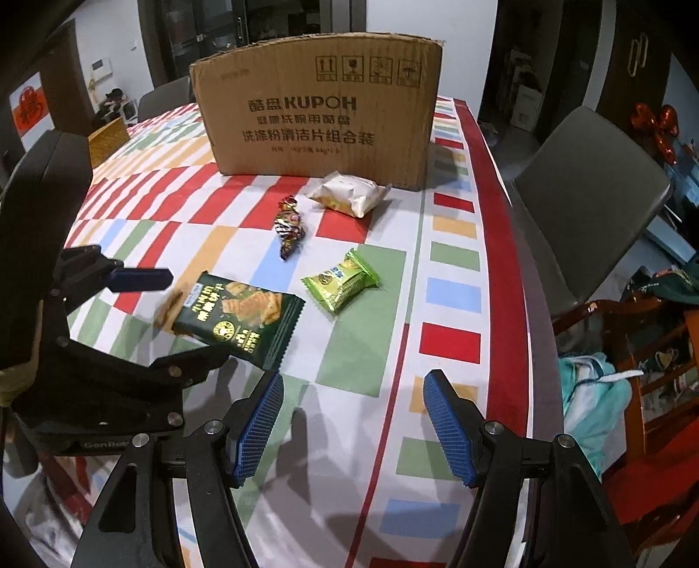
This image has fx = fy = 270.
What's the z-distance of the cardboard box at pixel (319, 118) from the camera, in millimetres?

It's about 194 millimetres away.

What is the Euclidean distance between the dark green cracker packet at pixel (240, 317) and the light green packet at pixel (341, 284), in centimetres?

It comes to 6.8 centimetres.

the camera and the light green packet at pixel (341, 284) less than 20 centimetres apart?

yep

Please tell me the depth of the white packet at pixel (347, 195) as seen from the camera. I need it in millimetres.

Depth: 206 millimetres.

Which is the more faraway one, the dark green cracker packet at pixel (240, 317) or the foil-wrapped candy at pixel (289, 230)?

The more distant is the foil-wrapped candy.

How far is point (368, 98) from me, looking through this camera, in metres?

0.170 metres, roughly.

